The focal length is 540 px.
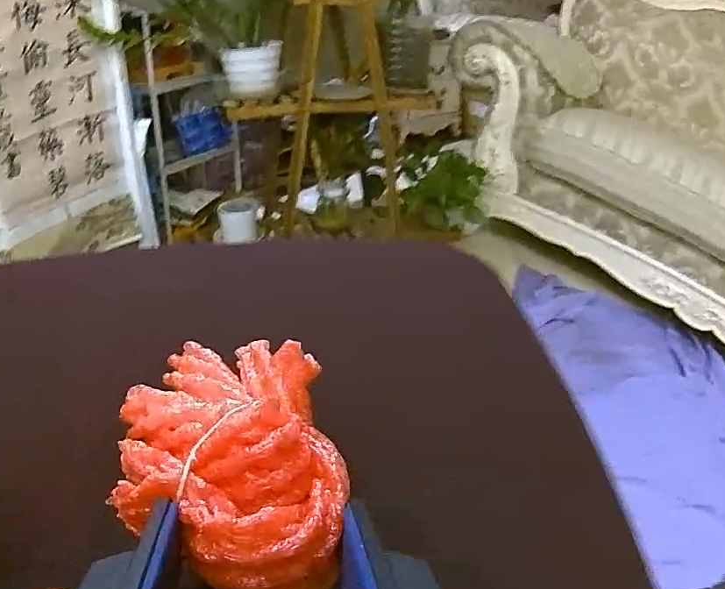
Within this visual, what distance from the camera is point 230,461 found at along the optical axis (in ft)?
0.37

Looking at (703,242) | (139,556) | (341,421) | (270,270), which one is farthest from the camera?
(703,242)

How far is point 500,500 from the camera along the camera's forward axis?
18.5 centimetres

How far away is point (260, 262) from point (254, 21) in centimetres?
112.2

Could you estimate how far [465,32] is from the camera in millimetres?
1539

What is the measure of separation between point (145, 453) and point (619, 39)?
2163mm

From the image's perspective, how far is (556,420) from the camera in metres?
0.22

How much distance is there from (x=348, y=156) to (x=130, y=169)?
1.923 feet

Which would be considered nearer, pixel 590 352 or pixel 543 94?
pixel 590 352

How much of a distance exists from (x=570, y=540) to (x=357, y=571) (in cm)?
11.8

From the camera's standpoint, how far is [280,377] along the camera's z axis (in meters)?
0.14

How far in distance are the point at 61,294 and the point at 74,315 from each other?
0.03 metres

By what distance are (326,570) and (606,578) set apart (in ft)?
0.38

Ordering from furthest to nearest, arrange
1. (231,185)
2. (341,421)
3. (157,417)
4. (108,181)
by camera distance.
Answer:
1. (231,185)
2. (108,181)
3. (341,421)
4. (157,417)

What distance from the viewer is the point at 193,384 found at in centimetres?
13.8

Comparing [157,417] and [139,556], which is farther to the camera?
[157,417]

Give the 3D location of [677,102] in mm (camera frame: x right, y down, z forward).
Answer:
(1148, -719, 1621)

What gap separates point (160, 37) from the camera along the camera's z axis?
4.006 ft

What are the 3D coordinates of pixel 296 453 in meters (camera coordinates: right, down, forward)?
(-0.014, 0.035, 0.115)

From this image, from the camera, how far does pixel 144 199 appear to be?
120.3 centimetres

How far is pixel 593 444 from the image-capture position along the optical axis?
0.21 m

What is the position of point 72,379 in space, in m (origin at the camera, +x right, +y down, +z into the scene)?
(-0.132, 0.036, 0.219)

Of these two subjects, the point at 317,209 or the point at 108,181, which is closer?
the point at 108,181
